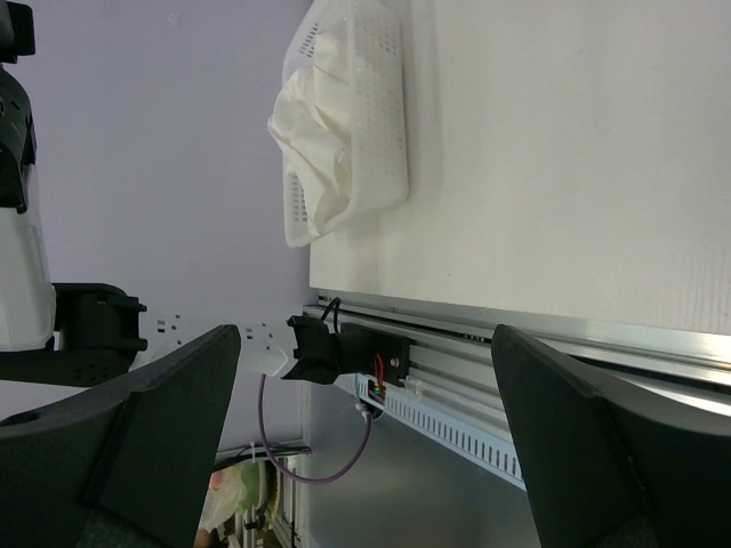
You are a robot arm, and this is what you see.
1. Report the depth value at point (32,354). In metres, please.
Estimated at 0.397 metres.
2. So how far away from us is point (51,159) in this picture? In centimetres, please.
Depth: 73.2 centimetres.
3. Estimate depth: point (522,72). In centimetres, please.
Close to 44.1 centimetres.
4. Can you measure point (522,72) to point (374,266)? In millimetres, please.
Close to 349 millimetres.
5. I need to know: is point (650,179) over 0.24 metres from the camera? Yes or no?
yes
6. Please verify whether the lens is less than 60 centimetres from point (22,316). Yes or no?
yes
